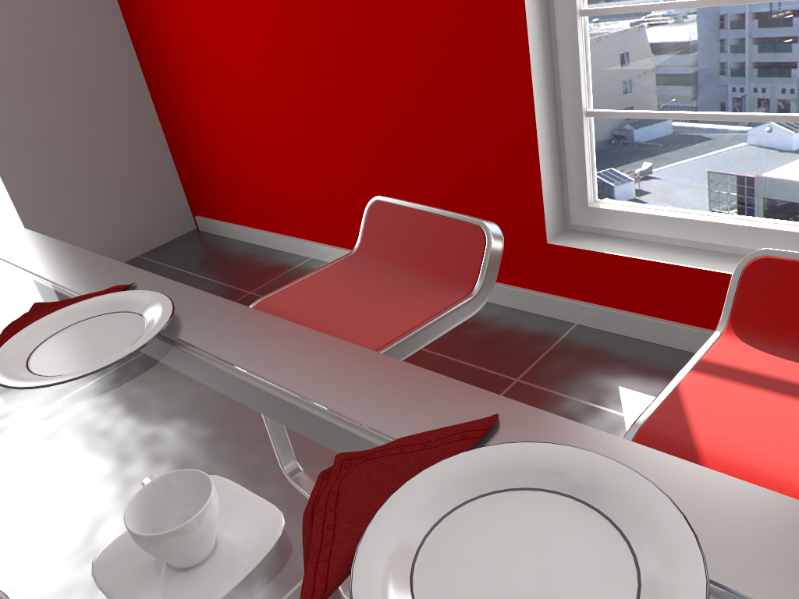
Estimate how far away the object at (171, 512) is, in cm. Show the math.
Endpoints: (178, 469), (178, 568)
True span ~ 7.1 cm
Apparent span = 568 - 469 = 99 px
Focal length ~ 690 px
Depth = focal length * true span / apparent span = 690 * 7.1 / 99 = 49.5 cm
